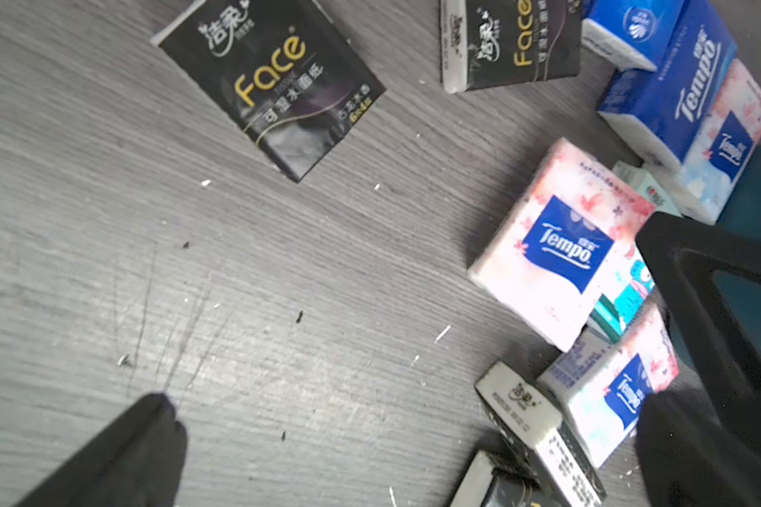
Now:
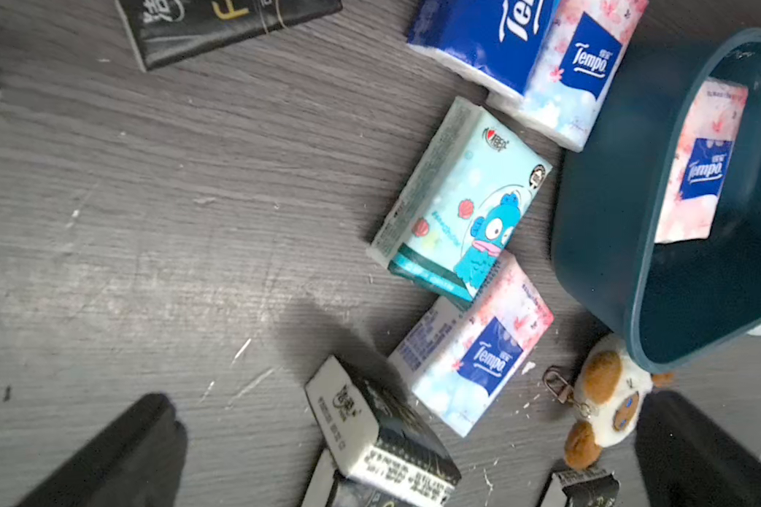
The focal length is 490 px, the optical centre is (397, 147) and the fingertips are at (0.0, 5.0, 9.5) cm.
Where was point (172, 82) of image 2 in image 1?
[453, 106]
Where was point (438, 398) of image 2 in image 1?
[585, 419]
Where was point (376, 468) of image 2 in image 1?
[554, 454]
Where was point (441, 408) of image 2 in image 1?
[586, 430]
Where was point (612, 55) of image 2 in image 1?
[746, 149]
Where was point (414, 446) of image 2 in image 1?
[578, 447]
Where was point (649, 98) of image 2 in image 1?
out of view
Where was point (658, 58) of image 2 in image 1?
out of view
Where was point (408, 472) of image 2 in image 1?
[573, 470]
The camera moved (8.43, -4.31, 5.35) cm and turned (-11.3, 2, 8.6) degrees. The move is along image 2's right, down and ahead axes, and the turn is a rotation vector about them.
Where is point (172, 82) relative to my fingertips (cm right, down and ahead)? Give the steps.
Same point in image 1: (453, 106)
Lens distortion: small
With the camera's turn undone = (453, 106) rotated by (11.3, -2, -8.6) degrees = (423, -1)
Shift in x = 423 − 172 = 251 px
Pixels from centre = 423 − 397 = 26 px
Depth = (focal length × move right − pixels from centre × move ahead) ÷ shift = (490 × 8.43 − 26 × 5.35) ÷ 251 = (4130.7 − 139.1) ÷ 251 = 3991.6 ÷ 251 = 15.9 cm
Right of the camera = (x − centre x) × depth ÷ focal length = (172 − 397) × 15.9 ÷ 490 = -7.3 cm
Down from the camera = (y − centre y) × depth ÷ focal length = (82 − 147) × 15.9 ÷ 490 = -2.1 cm
Offset = (right, down, depth) − fingertips = (-7.3, -2.1, 15.9) − (0.0, 5.0, 9.5) = (-7.3, -7.1, 6.4) cm
If I closed now, would that point be between the fingertips? no
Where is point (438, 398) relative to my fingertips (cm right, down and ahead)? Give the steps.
Same point in image 1: (585, 419)
Lens distortion: small
With the camera's turn undone = (585, 419) rotated by (11.3, -2, -8.6) degrees = (580, 275)
Shift in x = 580 − 438 = 142 px
Pixels from centre = 580 − 397 = 183 px
Depth = (focal length × move right − pixels from centre × move ahead) ÷ shift = (490 × 8.43 − 183 × 5.35) ÷ 142 = (4130.7 − 979.05) ÷ 142 = 3151.65 ÷ 142 = 22.2 cm
Right of the camera ≈ 1.8 cm
Down from the camera ≈ 10.7 cm
Offset = (right, down, depth) − fingertips = (1.8, 10.7, 22.2) − (0.0, 5.0, 9.5) = (1.8, 5.7, 12.7) cm
If I closed now, would that point be between the fingertips? no
